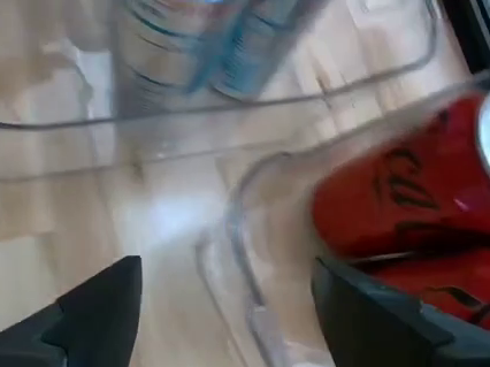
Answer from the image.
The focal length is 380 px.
fingertip approach distance the red cans at 439,196: 61 mm
left/right shift for the red cans at 439,196: 100 mm right
